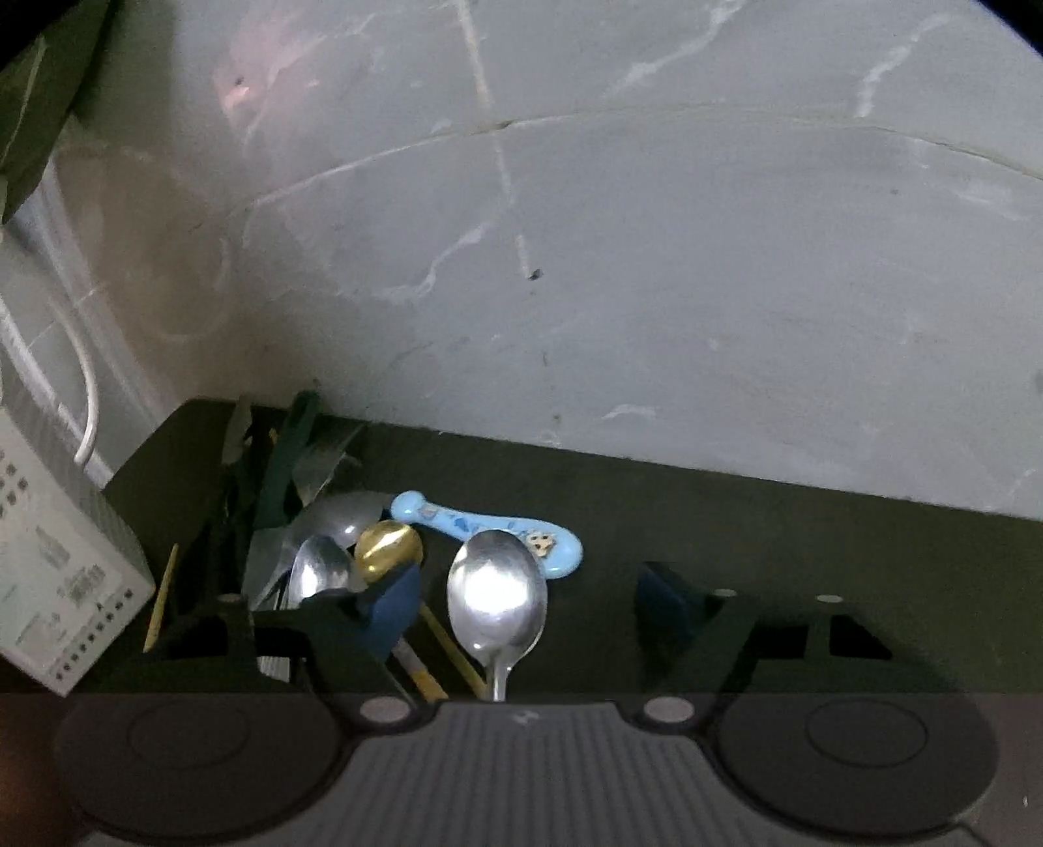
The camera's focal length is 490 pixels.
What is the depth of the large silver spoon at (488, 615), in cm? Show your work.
Real size ≈ 2.9 cm
Edge pixels: (449, 615), (545, 615)
Size in pixels = 545 − 449 = 96 px
Depth = focal length × real size ÷ size in pixels = 490 × 2.9 ÷ 96 = 14.8 cm
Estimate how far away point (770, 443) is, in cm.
17.6
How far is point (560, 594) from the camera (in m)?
0.170
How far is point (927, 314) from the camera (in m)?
0.112
